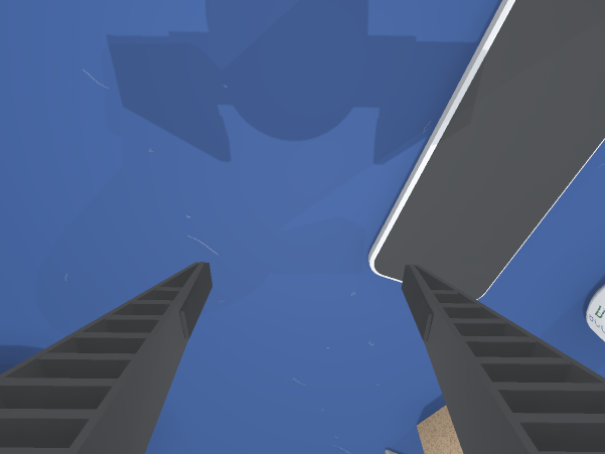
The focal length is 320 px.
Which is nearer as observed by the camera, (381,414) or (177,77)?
(177,77)

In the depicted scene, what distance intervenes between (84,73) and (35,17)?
0.083 ft

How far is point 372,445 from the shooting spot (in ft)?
0.894

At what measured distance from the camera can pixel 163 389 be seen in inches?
3.15

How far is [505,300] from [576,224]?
2.30 inches

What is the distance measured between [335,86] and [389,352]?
0.176 metres

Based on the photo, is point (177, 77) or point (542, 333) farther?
point (542, 333)

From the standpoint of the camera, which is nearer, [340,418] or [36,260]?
[36,260]

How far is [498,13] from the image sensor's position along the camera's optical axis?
125 mm

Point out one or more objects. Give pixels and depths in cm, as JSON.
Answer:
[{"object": "phone", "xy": [513, 132], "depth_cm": 14.3}]

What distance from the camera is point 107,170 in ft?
0.542

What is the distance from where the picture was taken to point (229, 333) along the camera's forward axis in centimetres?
21.6

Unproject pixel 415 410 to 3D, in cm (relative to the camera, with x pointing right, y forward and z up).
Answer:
(8.8, 24.9, -14.3)

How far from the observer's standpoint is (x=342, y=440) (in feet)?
0.885

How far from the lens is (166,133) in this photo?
15.6cm

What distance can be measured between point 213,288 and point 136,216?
0.199 feet

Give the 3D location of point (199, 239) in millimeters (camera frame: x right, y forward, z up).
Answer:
(-58, 183, -7)

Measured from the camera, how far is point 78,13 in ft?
0.439
